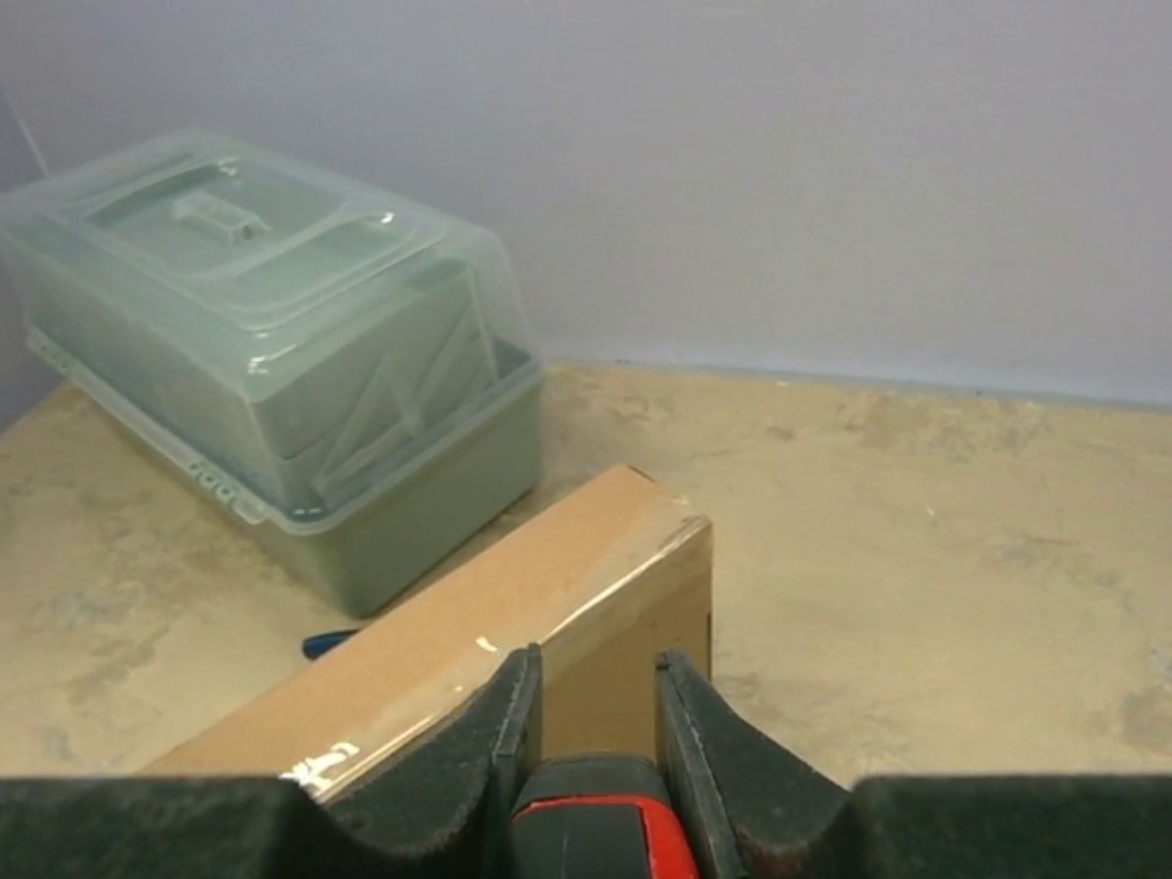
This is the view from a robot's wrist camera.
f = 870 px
For my lab report, what is the width of the box located at (270,308) in centimetres? Reply in plain English.
Answer:
The box located at (270,308) measures 22.9 cm across.
